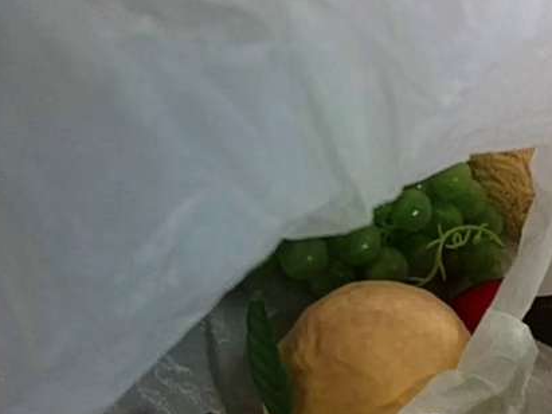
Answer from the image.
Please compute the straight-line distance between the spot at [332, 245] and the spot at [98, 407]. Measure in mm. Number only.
105
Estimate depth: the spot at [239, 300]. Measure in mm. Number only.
175
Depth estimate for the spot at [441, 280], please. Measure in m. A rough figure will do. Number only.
0.17
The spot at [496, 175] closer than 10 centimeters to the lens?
Nope
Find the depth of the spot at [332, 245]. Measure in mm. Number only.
164
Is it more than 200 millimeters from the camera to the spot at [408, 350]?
Nope
